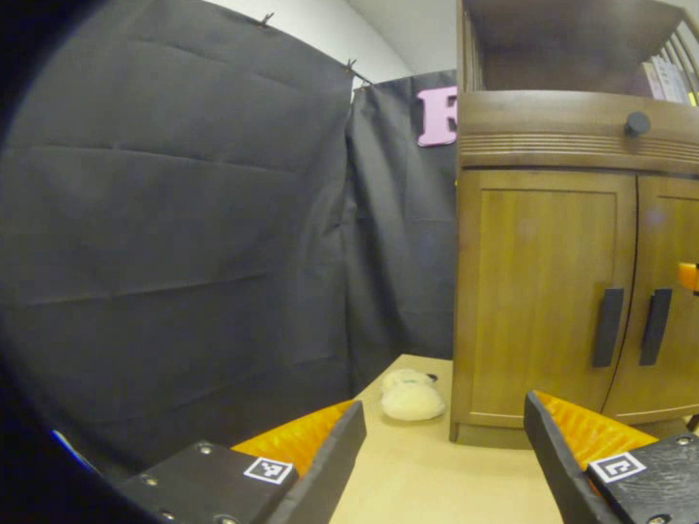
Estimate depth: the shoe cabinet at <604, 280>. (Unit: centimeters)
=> About 32.3 centimeters.
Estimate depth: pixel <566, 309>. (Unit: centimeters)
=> About 35.5 centimeters.
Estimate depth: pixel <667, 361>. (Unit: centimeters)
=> About 26.2 centimeters.
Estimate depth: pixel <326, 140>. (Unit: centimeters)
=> About 131.6 centimeters.
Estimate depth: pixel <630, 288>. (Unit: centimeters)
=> About 30.5 centimeters.
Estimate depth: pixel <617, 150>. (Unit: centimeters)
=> About 28.3 centimeters.
